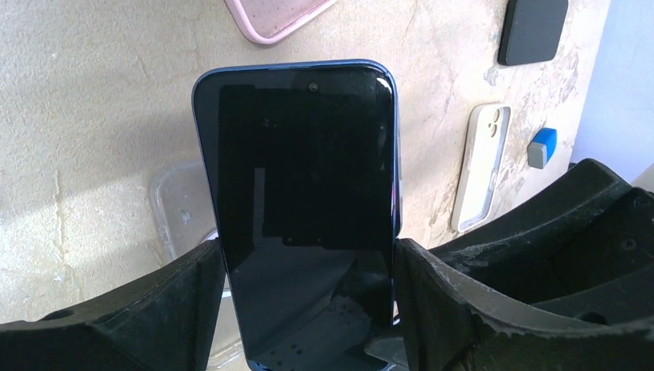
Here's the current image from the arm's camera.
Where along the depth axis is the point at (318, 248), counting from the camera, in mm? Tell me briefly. Close to 141 mm.
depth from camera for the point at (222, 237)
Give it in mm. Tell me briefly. About 141 mm.
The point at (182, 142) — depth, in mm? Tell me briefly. Looks like 186 mm.
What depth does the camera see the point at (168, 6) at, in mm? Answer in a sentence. It's about 162 mm away.
